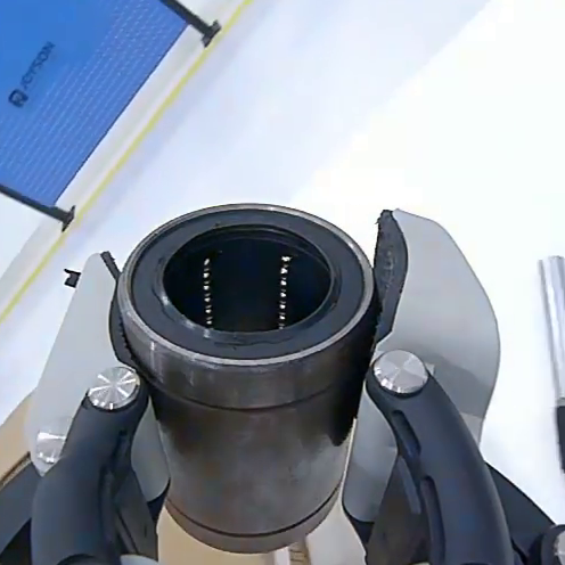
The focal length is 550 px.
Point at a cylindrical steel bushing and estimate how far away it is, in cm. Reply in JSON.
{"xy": [247, 311], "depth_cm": 12.5}
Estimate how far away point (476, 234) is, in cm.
38.4
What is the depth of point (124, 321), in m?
0.10
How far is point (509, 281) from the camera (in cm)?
34.9
